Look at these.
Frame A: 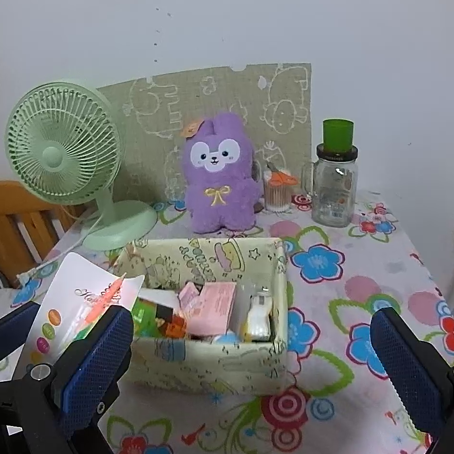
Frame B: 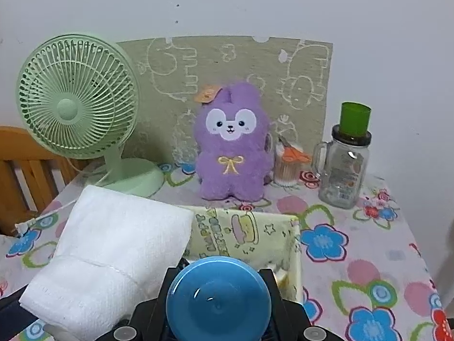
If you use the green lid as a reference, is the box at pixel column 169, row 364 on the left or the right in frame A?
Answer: left
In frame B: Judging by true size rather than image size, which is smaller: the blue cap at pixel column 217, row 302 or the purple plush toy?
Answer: blue cap
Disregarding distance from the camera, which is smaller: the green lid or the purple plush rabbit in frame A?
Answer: green lid
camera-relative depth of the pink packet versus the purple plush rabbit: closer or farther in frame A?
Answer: closer
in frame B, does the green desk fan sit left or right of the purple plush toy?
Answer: left
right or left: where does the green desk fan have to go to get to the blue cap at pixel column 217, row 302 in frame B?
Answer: right
